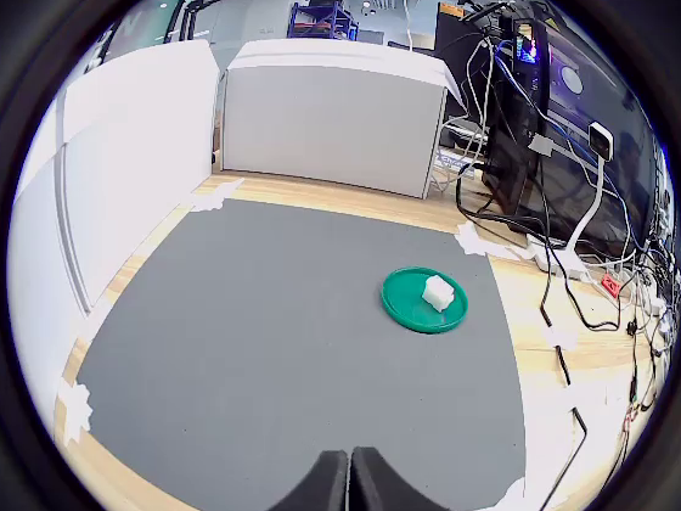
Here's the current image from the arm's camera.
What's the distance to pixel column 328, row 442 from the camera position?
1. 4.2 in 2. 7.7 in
2
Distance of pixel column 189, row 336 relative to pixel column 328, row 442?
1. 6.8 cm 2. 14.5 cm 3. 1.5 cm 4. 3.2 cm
2
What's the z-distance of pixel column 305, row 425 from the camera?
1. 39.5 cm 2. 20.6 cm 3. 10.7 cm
2
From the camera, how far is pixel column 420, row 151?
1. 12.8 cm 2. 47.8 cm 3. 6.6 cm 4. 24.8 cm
2
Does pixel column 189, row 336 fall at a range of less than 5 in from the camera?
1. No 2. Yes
1
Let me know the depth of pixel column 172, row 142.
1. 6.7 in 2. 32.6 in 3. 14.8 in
3
